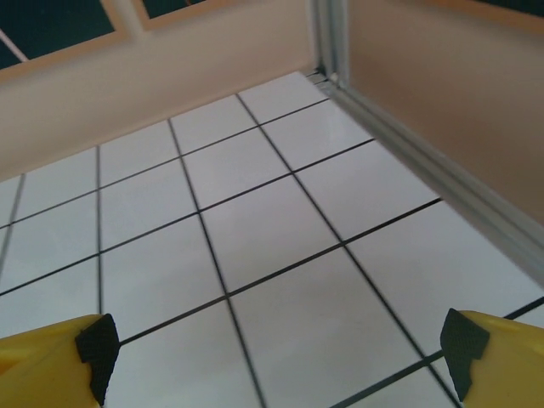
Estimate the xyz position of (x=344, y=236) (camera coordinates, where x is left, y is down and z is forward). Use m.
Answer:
(-0.059, 0.024, 0.273)

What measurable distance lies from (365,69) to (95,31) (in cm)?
34.2

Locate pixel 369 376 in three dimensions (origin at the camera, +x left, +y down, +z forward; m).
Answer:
(-0.059, 0.101, 0.201)

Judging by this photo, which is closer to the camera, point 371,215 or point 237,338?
point 237,338

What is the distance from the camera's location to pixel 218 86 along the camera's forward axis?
48.9 centimetres

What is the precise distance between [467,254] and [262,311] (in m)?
0.154

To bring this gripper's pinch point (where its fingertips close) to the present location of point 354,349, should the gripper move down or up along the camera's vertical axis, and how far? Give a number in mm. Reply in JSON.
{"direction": "down", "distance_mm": 56}

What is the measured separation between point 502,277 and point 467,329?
0.593 feet

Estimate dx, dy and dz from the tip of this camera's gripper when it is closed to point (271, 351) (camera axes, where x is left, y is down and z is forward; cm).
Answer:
(0.2, 6.1, 12.9)

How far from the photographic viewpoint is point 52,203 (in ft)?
1.247

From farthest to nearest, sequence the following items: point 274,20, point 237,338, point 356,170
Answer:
point 274,20 > point 356,170 > point 237,338

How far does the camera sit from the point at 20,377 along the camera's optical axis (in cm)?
6.1

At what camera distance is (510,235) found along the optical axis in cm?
24.8

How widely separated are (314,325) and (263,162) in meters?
0.185

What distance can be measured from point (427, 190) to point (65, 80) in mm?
436

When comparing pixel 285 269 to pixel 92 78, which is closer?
pixel 285 269

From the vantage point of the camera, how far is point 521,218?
25.6 centimetres

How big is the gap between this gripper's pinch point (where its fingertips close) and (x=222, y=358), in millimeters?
152

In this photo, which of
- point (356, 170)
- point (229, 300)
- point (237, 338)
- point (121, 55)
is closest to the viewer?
point (237, 338)

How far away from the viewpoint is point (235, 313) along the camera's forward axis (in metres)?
0.246

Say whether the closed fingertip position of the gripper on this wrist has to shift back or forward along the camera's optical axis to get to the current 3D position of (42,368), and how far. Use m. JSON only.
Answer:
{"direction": "back", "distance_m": 0.027}

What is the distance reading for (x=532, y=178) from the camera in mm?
276

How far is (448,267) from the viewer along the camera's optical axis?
0.780 ft

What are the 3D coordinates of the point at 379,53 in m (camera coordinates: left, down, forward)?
(-0.134, -0.190, 0.413)

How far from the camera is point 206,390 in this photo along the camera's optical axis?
0.213 meters

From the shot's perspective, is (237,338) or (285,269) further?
(285,269)

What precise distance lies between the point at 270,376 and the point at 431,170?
0.230m
